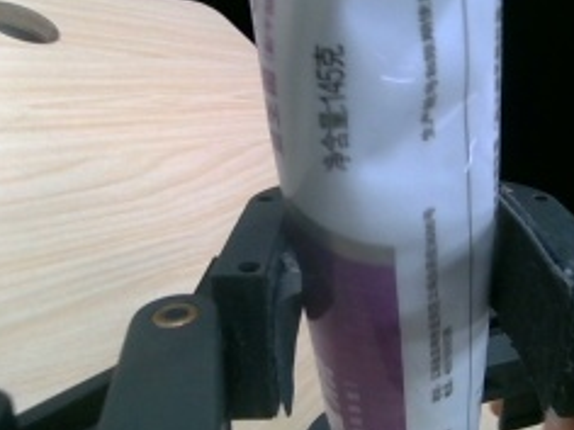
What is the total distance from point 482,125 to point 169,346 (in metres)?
0.052

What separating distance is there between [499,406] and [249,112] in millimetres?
333

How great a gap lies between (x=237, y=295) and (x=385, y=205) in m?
0.024

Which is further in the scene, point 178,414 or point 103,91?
point 103,91

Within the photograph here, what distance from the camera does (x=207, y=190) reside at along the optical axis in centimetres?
34.6

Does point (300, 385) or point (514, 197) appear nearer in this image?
point (514, 197)

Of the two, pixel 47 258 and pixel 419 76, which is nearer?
pixel 419 76

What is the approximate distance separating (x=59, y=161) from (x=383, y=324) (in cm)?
26.0

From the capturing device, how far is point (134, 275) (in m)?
0.268

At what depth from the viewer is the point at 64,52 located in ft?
1.247

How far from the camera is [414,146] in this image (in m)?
0.071

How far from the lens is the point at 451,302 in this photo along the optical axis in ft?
0.273

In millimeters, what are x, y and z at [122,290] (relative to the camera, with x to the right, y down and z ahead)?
(-76, 35, 258)

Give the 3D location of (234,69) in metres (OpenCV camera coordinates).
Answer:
(-0.048, -0.138, 0.502)

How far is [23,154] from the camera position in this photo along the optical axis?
29.0cm

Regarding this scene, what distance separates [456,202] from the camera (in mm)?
76

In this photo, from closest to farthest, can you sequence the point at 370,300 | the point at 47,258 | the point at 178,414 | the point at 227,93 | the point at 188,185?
the point at 178,414
the point at 370,300
the point at 47,258
the point at 188,185
the point at 227,93

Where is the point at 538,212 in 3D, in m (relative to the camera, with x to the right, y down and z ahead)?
(0.042, 0.000, 0.084)

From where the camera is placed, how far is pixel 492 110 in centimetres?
7.4

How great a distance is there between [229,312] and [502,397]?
127 mm

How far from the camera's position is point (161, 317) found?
7.4cm

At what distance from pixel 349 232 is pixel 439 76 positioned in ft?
0.084

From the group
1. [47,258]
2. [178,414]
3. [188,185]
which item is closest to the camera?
[178,414]
